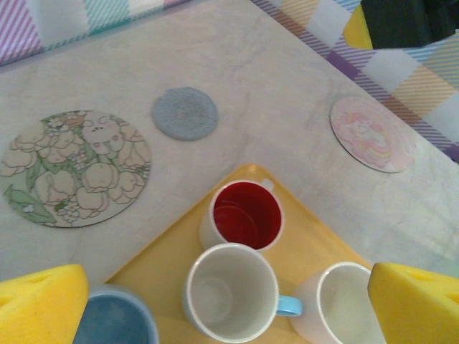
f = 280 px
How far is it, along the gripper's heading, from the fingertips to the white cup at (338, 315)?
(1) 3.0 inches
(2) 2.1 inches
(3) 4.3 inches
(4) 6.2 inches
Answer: 4
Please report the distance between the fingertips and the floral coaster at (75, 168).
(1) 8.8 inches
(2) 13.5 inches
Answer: 2
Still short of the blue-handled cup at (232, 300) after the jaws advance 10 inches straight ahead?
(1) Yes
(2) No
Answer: 2
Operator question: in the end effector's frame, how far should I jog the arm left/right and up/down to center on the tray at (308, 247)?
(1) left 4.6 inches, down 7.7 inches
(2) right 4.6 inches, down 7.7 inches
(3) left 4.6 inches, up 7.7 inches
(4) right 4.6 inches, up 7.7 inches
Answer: 2
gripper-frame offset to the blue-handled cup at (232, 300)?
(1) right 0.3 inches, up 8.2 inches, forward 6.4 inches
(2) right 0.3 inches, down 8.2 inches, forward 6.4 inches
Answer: 2
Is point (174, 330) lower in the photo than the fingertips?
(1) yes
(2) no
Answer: 1
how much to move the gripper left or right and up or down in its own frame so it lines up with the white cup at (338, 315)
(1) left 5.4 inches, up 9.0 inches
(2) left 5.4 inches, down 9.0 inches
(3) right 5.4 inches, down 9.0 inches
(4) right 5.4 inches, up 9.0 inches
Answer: 3
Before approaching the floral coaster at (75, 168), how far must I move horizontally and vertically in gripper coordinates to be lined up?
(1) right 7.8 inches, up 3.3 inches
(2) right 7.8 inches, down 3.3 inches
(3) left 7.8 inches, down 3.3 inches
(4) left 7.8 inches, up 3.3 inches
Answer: 3
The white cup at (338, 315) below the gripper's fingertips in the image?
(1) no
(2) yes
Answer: 2
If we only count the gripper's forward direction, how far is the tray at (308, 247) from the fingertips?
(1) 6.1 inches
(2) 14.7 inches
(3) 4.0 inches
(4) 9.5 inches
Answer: 4
